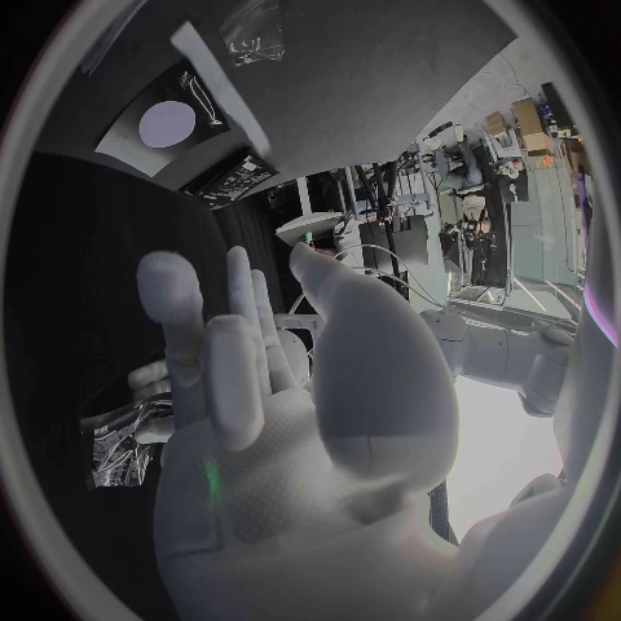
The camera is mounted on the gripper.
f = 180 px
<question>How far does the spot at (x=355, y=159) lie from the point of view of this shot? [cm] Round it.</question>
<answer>39 cm from the camera.</answer>
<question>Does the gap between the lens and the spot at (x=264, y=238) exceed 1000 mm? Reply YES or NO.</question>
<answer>YES.</answer>
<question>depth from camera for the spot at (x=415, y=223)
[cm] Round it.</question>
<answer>Somewhere near 119 cm.</answer>
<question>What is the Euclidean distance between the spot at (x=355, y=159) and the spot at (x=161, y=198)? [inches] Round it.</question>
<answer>It comes to 33 in.</answer>
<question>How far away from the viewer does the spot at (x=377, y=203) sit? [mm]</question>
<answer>Somewhere near 595 mm.</answer>
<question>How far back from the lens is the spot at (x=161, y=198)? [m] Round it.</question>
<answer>Looks like 0.58 m.</answer>
